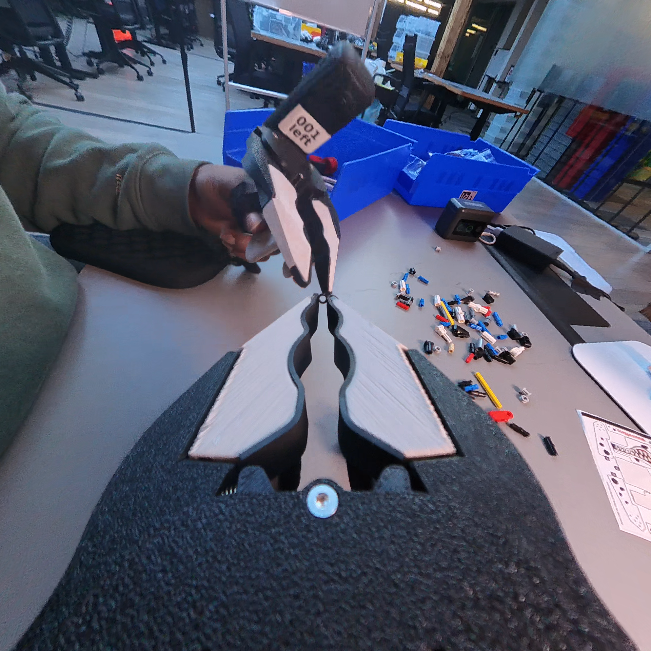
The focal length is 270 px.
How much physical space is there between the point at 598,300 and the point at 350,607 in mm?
624

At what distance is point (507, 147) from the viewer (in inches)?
190.28

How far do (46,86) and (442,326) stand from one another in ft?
13.51

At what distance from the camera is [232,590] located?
0.04 meters

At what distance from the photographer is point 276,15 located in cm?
208.4

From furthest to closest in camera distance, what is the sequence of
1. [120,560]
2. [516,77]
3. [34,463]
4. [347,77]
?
1. [516,77]
2. [347,77]
3. [34,463]
4. [120,560]

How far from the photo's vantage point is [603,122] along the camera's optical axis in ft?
11.55

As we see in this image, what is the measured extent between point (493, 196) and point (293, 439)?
0.73 m

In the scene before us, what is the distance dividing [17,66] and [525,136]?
637.7 cm

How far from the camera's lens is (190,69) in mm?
4091

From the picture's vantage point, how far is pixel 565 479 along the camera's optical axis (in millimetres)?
230

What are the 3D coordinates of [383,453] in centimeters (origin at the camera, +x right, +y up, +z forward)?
(1.4, -3.1, 6.6)

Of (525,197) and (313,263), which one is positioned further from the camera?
(525,197)

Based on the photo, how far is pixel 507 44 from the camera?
14.984 ft

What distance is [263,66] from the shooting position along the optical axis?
250.8 centimetres

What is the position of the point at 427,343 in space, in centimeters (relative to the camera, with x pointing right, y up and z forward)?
(11.1, -2.0, 29.7)

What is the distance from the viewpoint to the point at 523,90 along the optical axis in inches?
173.87

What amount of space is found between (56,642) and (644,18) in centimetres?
588.9

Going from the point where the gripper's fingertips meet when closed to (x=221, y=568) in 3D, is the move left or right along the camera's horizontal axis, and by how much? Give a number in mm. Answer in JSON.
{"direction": "left", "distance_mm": 16}

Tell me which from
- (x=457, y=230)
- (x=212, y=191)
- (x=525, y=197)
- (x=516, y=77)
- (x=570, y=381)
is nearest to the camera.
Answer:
(x=212, y=191)

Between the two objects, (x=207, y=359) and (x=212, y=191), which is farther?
(x=212, y=191)

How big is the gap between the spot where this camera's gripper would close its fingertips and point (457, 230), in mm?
433

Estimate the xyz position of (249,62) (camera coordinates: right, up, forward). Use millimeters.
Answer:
(-662, 2281, 2366)

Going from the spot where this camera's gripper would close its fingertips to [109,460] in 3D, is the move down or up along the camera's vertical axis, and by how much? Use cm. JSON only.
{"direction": "down", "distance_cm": 10.2}

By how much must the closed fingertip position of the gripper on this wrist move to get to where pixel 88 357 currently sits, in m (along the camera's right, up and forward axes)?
(-0.189, -0.040, 0.066)

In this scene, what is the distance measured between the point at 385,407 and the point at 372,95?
0.807 ft

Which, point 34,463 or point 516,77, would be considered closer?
point 34,463
